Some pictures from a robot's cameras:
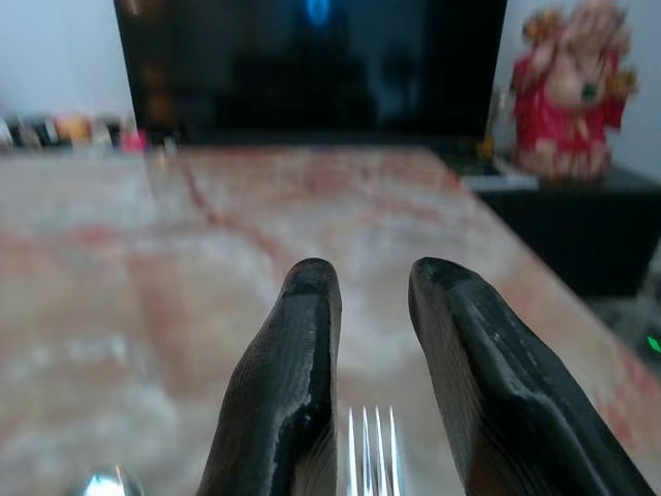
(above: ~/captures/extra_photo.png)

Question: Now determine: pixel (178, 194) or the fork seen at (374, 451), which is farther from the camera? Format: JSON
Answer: {"result": "pixel (178, 194)"}

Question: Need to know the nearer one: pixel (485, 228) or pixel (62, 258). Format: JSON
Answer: {"result": "pixel (62, 258)"}

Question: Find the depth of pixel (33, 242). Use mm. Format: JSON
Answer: {"result_mm": 392}

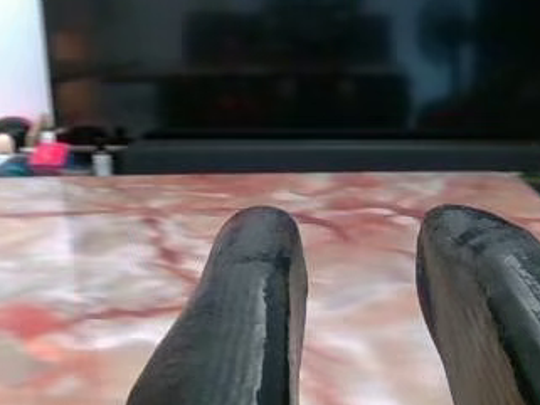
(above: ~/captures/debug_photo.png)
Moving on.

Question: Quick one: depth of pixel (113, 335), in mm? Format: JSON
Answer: {"result_mm": 417}

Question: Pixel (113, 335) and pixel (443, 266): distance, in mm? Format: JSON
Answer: {"result_mm": 356}

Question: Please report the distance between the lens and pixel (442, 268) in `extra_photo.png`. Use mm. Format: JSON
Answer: {"result_mm": 89}

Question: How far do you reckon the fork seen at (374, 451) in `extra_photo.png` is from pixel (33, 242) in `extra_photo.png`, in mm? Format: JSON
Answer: {"result_mm": 374}

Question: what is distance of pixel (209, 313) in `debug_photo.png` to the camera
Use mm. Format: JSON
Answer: {"result_mm": 71}

